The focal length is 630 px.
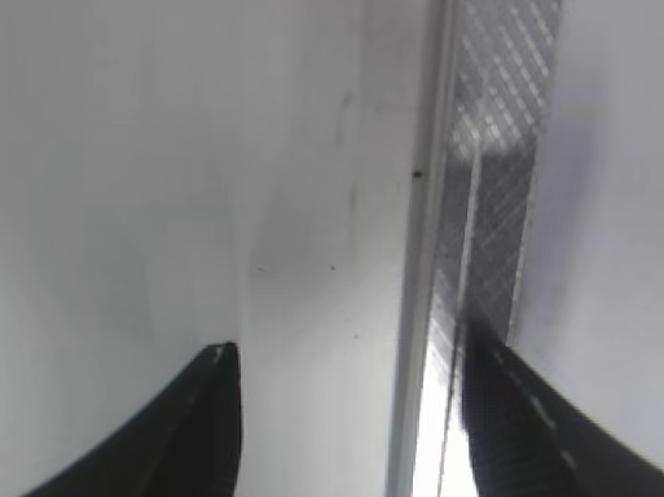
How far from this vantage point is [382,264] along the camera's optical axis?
11.2 centimetres

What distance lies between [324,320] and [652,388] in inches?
2.57

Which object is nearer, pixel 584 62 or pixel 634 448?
pixel 584 62

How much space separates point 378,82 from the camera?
100mm

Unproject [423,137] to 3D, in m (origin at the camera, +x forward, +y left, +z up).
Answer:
(0.103, -0.015, 0.018)

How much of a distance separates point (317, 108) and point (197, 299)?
0.04 meters

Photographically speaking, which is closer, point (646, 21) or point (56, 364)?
point (646, 21)

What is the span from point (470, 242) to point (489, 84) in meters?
0.03

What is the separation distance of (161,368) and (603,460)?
0.08 m

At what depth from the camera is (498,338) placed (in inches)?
4.60

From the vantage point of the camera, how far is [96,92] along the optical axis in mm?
107

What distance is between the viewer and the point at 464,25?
0.315ft

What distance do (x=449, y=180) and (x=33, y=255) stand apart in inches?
3.02

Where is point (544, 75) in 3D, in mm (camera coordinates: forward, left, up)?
(98, -33, 27)

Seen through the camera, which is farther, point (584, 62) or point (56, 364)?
point (56, 364)

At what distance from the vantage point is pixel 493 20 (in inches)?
3.75

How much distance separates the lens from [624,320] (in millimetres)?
118

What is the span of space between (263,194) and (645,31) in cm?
6.7

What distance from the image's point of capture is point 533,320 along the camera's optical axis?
11.7 cm

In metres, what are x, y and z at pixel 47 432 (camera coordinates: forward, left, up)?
(0.133, 0.058, -0.038)

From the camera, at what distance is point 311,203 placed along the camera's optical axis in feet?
0.35
